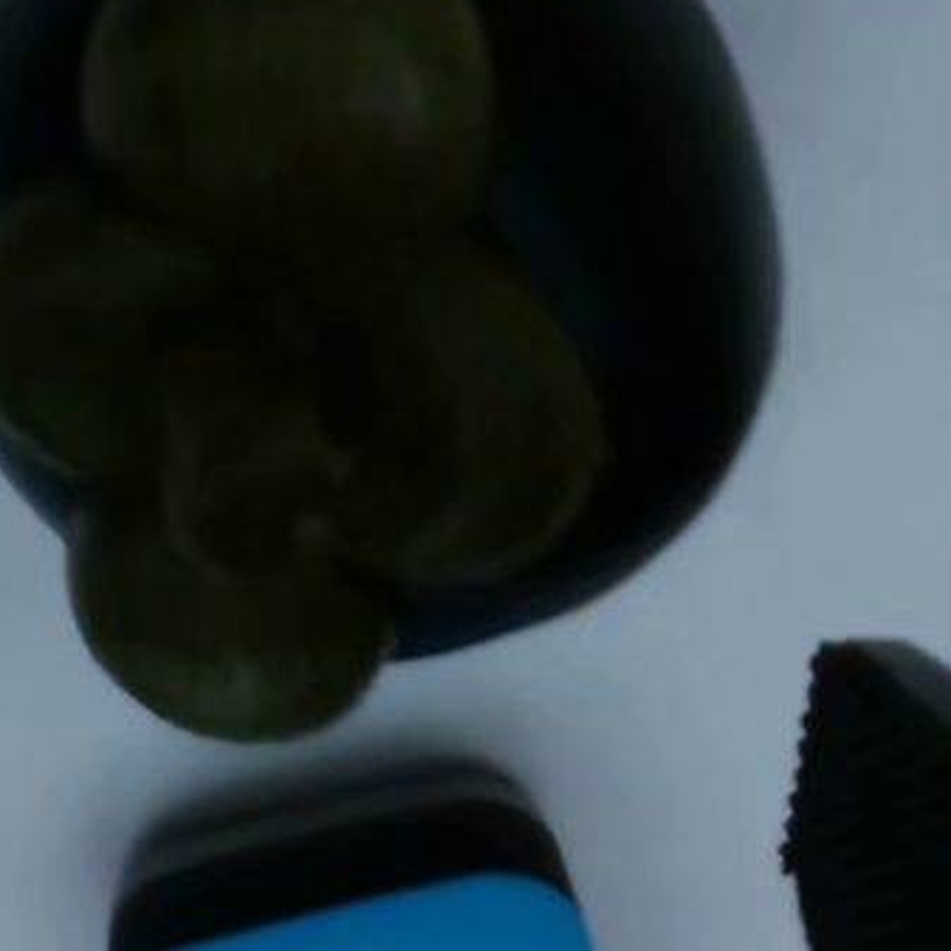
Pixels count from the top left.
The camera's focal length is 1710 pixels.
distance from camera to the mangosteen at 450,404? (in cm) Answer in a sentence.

It's 9.8 cm away.

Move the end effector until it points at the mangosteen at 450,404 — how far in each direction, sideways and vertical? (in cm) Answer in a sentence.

Move 0.9 cm right and 3.2 cm up to align with the mangosteen at 450,404.

